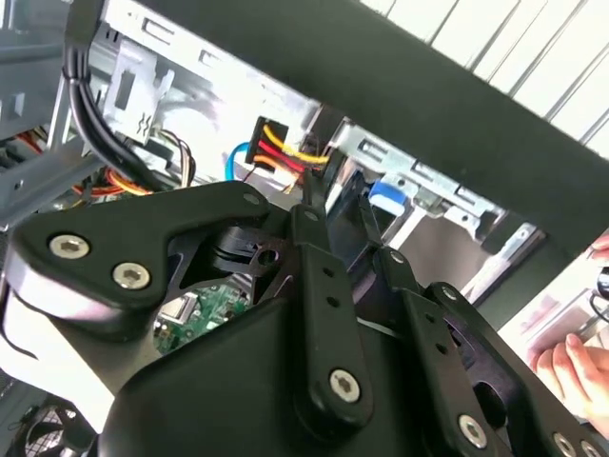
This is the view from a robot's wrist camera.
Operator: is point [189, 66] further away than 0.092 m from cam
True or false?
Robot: True.
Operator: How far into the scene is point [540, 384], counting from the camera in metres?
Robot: Approximately 0.092 m.
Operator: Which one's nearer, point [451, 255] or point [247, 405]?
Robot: Pretty sure it's point [247, 405].
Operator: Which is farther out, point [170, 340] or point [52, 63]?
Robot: I'd go with point [170, 340].
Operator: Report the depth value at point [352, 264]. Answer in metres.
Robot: Maybe 0.130 m.
